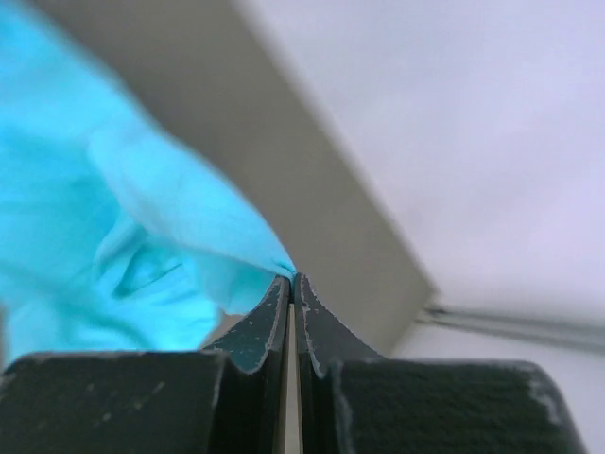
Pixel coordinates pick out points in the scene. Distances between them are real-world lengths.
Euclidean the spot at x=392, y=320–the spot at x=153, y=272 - 14.9 in.
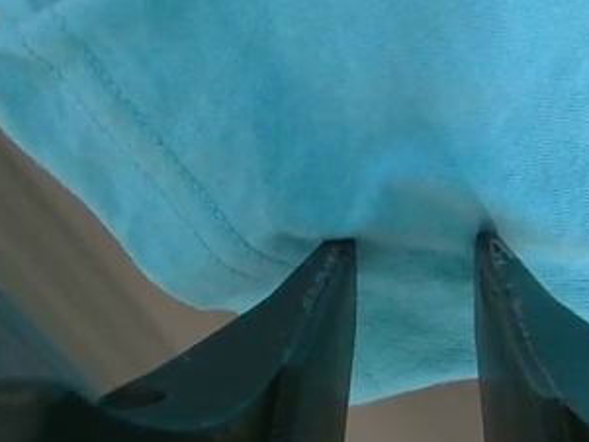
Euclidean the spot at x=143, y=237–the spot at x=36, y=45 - 1.5 in.
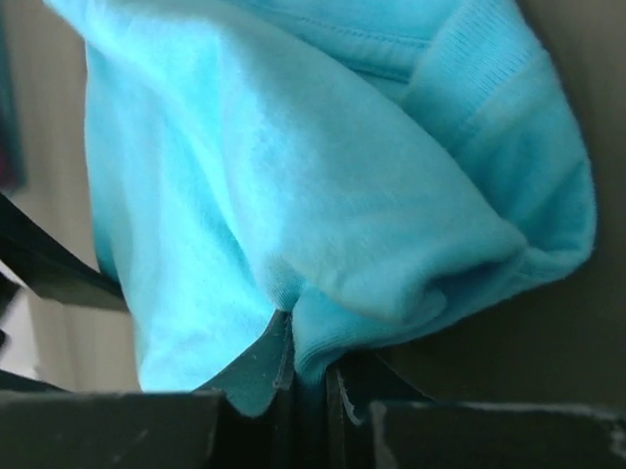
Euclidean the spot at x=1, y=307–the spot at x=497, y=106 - 11.8 in.
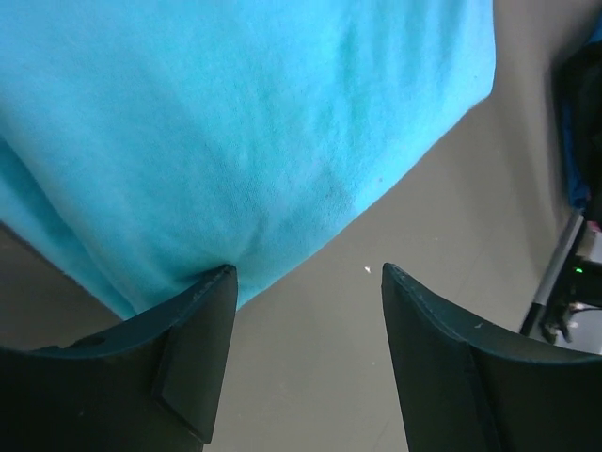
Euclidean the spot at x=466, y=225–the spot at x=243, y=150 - 9.0 in.
